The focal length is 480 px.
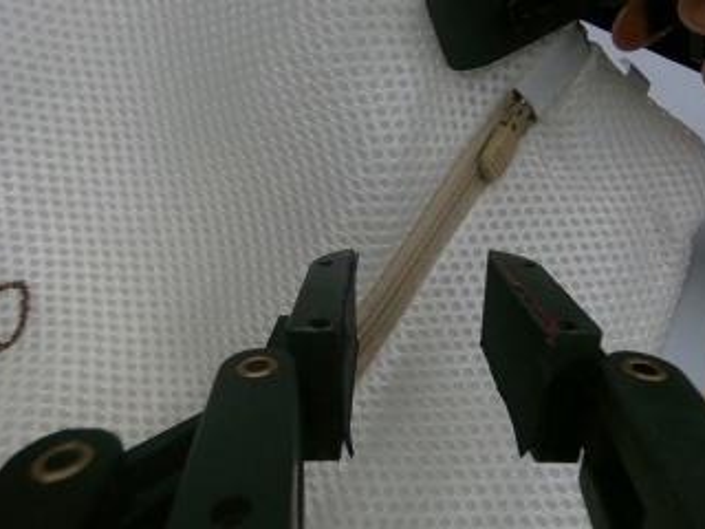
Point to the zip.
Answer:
(437,225)

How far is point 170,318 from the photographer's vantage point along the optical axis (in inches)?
6.52

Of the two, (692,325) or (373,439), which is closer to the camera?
(373,439)

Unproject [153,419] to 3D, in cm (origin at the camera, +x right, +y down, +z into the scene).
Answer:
(-6.0, 4.7, 14.8)

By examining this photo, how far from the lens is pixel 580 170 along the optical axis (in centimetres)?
15.0

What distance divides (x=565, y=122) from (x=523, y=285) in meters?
0.093

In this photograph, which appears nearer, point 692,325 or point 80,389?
point 80,389

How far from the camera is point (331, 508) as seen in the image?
0.142 meters

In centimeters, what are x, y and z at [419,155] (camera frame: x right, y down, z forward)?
(2.2, -3.5, 15.4)

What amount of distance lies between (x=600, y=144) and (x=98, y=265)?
172 mm

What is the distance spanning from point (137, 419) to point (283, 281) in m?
0.062

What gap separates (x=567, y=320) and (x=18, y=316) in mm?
162

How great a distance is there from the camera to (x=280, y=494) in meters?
0.050

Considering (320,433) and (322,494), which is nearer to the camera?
(320,433)

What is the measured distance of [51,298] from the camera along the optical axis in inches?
6.25

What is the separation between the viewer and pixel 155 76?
0.178 metres

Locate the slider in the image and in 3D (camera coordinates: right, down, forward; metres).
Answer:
(499,150), at (0.045, -0.035, 0.146)

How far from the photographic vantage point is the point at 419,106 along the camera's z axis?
153 mm

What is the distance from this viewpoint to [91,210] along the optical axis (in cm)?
17.0
